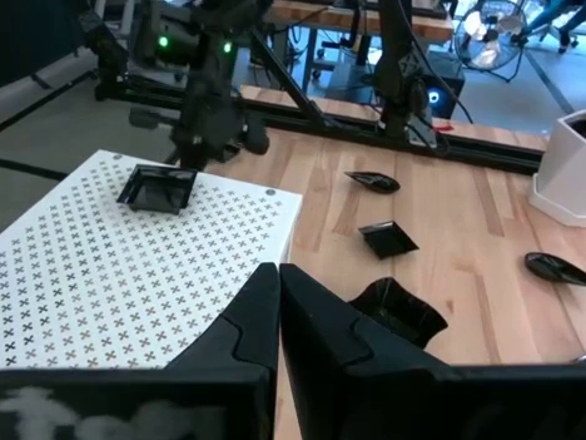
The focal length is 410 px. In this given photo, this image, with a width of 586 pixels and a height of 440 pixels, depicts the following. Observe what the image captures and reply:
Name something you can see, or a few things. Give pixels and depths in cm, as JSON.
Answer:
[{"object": "plate", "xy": [158, 191], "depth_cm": 36.8}]

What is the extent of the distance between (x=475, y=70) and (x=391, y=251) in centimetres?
381.0

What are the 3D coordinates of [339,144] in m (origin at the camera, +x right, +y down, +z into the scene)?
(0.090, -0.148, 0.812)

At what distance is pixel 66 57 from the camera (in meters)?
3.26

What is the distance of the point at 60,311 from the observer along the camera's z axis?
0.27m

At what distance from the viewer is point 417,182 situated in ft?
2.42

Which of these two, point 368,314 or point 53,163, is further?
point 53,163

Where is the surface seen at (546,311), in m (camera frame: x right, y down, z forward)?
(0.313, 0.113, 0.539)

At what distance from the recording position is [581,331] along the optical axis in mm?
521

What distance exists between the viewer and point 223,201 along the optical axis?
38.5cm

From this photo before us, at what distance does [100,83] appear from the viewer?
867mm

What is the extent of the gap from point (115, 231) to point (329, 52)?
9.912ft

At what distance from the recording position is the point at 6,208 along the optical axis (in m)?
1.82

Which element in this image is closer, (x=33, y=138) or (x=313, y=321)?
(x=313, y=321)

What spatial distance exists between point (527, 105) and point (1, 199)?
12.054 feet

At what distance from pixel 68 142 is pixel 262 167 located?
212.7 centimetres

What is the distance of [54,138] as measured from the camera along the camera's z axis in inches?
93.12

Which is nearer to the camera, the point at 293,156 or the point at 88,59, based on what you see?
the point at 293,156
